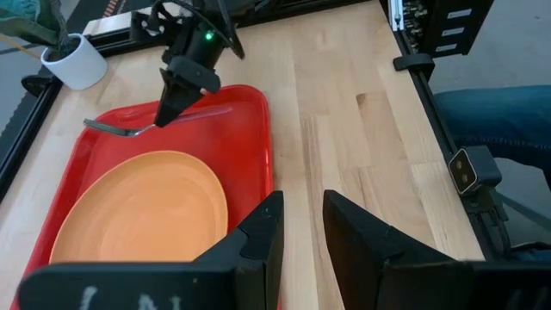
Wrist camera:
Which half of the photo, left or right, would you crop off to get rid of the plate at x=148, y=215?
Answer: left
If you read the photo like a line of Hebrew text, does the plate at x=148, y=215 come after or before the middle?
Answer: after
